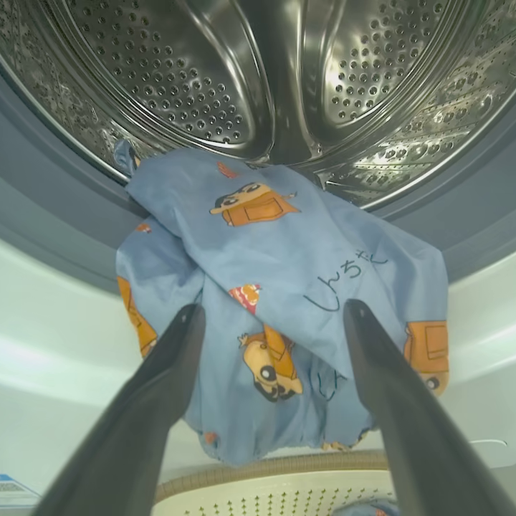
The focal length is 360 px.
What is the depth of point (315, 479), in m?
0.303
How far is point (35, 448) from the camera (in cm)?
24.8
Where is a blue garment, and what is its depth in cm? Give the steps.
Position in the image: (284, 258)
Opposite edges: (125, 303), (447, 297)
Size in pixels = √((447 - 125)² + (303 - 297)²) = 322 px
Actual size ≈ 14.9 cm
Depth = focal length · actual size / size in pixels = 360 · 14.9 / 322 = 16.7 cm
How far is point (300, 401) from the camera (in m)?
0.169
